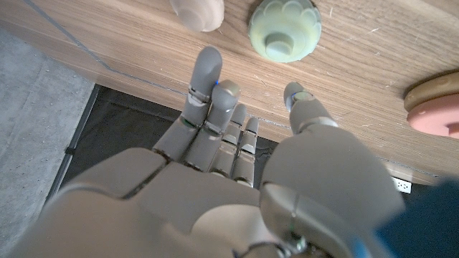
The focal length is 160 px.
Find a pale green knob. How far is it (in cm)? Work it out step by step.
Pixel: (284, 26)
Edges: (249, 31), (320, 31)
Span in the image = 320 - 249 = 71 px
Physical span ≈ 6.0 cm
Depth = focal length × physical span / span in the image = 160 × 6.0 / 71 = 13.5 cm
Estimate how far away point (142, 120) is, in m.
0.665
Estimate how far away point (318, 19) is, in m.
0.128
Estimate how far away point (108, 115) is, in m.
0.660
